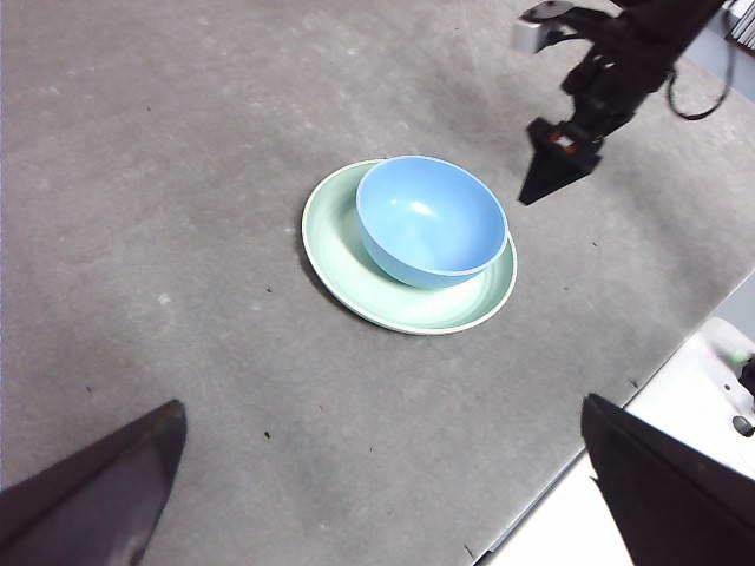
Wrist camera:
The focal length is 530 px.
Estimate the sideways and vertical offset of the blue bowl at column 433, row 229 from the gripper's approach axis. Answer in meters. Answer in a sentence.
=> Go 0.044 meters right and 0.060 meters down.
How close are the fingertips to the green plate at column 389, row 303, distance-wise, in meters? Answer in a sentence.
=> Distance is 0.337 meters.
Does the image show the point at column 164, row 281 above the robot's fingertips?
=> Yes.
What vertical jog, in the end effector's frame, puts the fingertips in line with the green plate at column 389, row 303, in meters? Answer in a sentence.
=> It's 0.106 meters down.
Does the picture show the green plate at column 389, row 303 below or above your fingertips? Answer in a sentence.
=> The green plate at column 389, row 303 appears above the fingertips in the picture.
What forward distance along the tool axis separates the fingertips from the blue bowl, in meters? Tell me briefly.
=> 0.396 meters or so.
